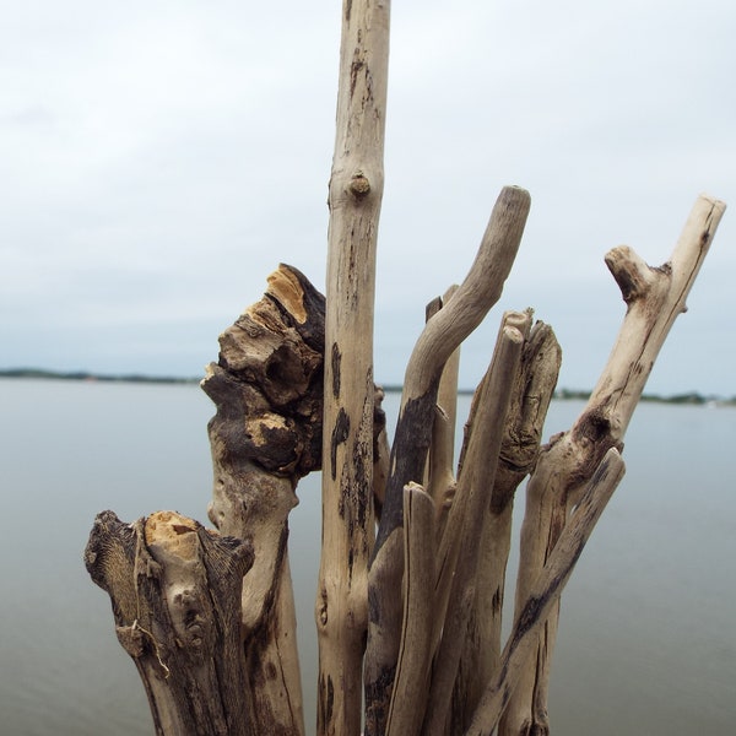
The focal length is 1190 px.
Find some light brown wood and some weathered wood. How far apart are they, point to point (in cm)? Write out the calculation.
Light brown wood: pixel (444, 429), depth ≈ 62.2 cm
Weathered wood: pixel (269, 471), depth ≈ 60.1 cm
Difference in the image plane ≈ 9.2 cm
Depth difference = 62.2 − 60.1 = 2.1 cm
Total distance = √(difference in the image plane² + depth difference²) = √(9.2² + 2.1²) = 9.4 cm
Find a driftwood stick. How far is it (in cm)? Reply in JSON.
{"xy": [602, 428], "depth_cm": 58.6}
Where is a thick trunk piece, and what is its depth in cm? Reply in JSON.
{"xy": [501, 520], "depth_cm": 59.9}
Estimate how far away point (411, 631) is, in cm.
55.8
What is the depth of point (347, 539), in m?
0.590
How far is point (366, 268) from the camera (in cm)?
58.9
